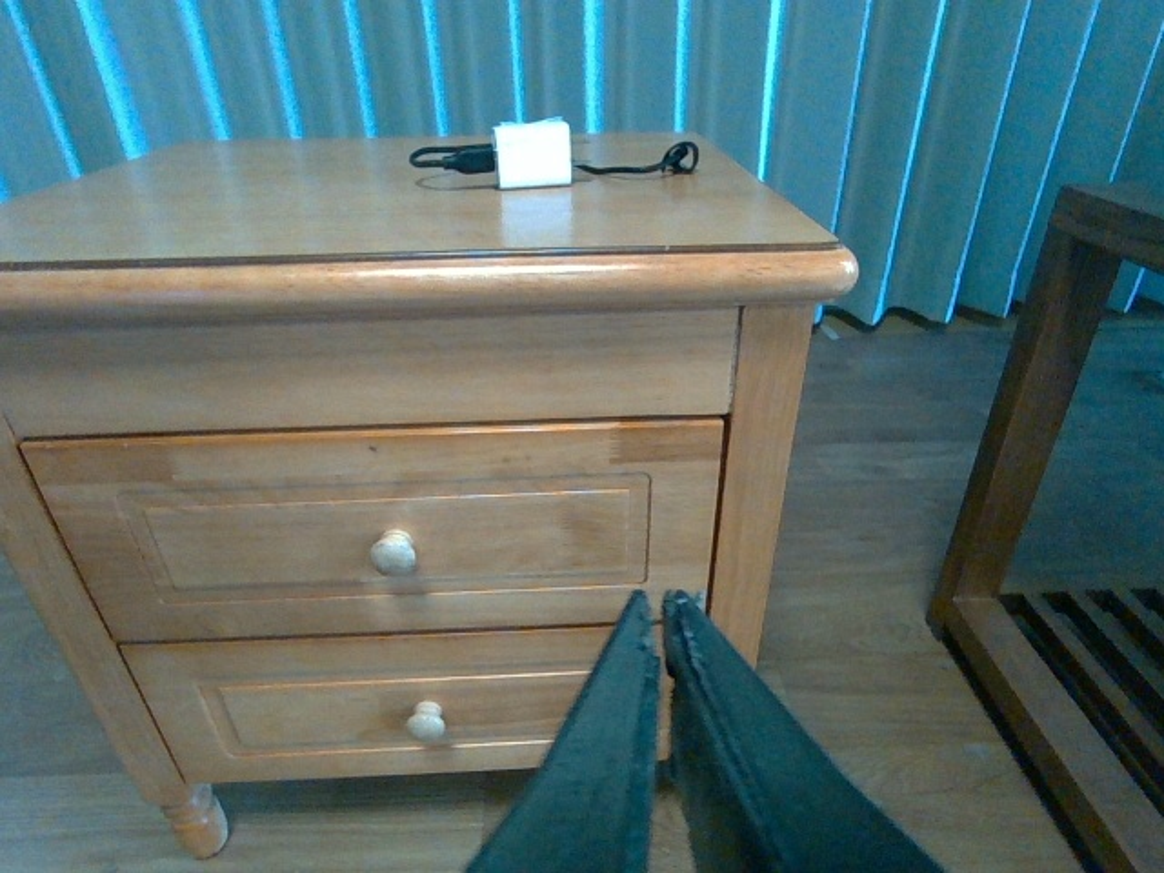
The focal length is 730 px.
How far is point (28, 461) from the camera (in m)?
0.38
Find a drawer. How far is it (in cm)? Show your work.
Location: (200, 537)
Endpoints: (65, 542), (714, 520)
Apparent size = √((714 - 65)² + (542 - 520)²) = 649 px
Actual size ≈ 36.8 cm
Distance from the camera = focal length · actual size / apparent size = 730 · 36.8 / 649 = 41.4 cm
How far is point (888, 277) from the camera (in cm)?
171.4
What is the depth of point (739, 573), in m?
0.45
